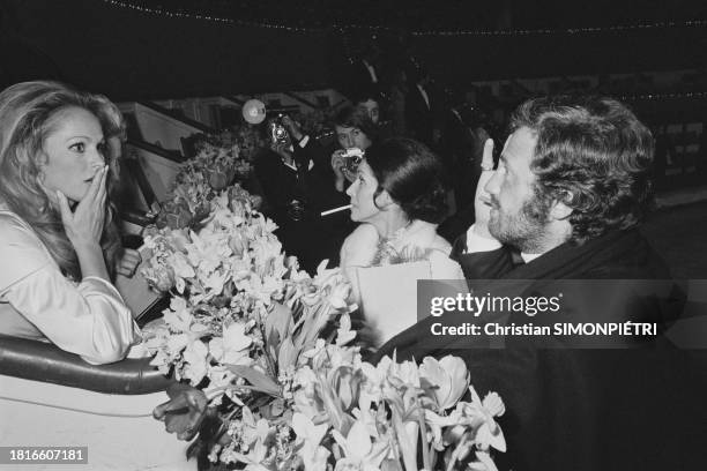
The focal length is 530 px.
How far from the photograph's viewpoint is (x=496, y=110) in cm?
265

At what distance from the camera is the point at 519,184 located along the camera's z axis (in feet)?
3.09

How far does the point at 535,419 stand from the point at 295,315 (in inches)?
14.8

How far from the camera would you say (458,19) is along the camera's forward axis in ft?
10.2

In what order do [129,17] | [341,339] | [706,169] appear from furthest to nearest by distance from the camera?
[129,17]
[706,169]
[341,339]

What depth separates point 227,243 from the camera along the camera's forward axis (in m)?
0.89

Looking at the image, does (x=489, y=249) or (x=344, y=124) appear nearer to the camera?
(x=489, y=249)

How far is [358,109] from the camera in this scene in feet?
7.11

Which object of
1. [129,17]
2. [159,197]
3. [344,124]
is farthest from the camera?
[129,17]

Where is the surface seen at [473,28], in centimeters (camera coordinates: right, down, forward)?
(69, -120, 306)

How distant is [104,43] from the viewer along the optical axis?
4.18 m

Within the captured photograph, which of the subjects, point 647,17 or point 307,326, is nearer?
point 307,326

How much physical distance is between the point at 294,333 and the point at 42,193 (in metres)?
0.78

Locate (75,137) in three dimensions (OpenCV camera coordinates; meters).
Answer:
(-0.63, -0.22, 1.21)

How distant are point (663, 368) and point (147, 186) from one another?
3.15 metres

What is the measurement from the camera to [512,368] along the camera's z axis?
2.51 ft

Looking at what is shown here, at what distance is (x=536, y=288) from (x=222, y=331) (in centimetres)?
48

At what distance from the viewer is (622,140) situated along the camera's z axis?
91cm

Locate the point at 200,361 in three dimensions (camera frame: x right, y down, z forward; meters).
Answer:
(-0.20, 0.17, 0.70)

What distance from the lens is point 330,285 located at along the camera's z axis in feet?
2.51

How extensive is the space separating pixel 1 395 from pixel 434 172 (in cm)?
106

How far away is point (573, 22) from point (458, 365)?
2.39 metres

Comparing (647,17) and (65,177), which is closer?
(65,177)
